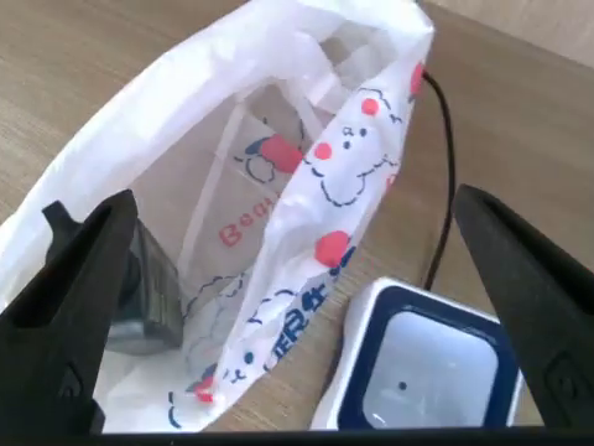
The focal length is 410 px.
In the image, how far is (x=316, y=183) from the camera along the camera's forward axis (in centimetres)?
24.2

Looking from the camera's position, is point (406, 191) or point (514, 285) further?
point (406, 191)

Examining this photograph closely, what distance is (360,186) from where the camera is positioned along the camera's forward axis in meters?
0.241

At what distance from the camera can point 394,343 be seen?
22.6 cm

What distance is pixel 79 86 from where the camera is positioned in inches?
13.73

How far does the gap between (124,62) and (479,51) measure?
341mm

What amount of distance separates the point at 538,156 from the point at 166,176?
1.022ft

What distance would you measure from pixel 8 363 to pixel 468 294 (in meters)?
0.295

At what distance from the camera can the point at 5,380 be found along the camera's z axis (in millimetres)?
58

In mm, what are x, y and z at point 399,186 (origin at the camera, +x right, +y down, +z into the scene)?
(80, -29, 328)

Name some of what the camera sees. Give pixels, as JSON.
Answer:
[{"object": "bag", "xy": [275, 186]}]

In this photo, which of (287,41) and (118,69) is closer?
(287,41)

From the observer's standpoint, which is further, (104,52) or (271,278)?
(104,52)

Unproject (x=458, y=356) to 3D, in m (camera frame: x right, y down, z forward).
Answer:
(0.087, 0.072, 0.225)

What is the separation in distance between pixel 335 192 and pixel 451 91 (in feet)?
0.668

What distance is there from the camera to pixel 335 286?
11.59 inches

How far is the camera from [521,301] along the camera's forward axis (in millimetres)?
93

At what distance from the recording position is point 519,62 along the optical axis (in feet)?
1.306
